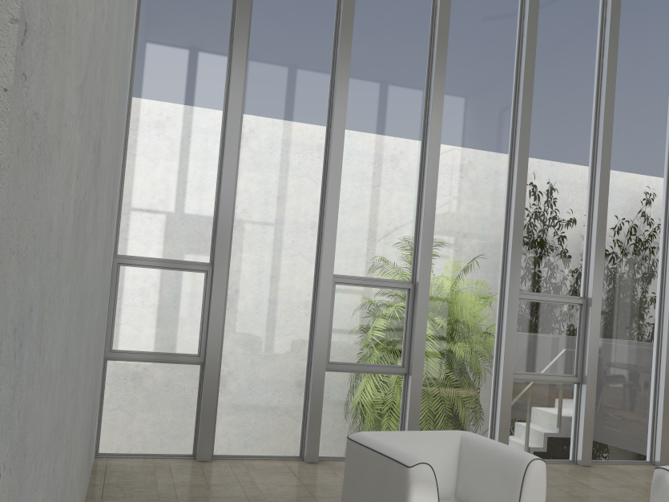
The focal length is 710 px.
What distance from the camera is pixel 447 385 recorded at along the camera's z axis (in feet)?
21.5

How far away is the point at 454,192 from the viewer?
665 centimetres

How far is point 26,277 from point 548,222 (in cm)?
632

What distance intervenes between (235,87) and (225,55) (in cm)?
33

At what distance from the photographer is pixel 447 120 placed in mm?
6656

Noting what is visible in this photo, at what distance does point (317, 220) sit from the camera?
6.27 m

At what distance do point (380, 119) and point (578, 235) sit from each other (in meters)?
2.30

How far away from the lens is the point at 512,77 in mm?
6865

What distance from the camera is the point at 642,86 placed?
23.9 ft

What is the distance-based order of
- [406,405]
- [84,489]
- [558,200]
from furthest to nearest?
[558,200], [406,405], [84,489]

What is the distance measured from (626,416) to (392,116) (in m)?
3.80

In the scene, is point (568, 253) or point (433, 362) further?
point (568, 253)

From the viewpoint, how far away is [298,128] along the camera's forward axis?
6261 mm

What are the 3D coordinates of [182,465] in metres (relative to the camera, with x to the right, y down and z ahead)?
(-1.21, 1.70, 5.61)

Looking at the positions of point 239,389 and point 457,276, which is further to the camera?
point 457,276

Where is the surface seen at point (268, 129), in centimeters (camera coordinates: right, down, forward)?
(-57, -105, 619)

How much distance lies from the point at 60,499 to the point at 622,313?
6086 millimetres

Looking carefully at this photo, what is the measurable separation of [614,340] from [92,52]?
20.7ft

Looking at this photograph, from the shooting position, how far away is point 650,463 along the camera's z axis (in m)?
7.11

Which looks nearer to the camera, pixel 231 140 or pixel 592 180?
pixel 231 140

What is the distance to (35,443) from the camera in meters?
1.49

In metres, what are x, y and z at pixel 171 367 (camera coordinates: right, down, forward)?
(-1.35, 0.96, 5.87)

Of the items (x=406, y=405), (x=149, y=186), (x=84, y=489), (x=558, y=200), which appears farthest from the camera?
(x=558, y=200)
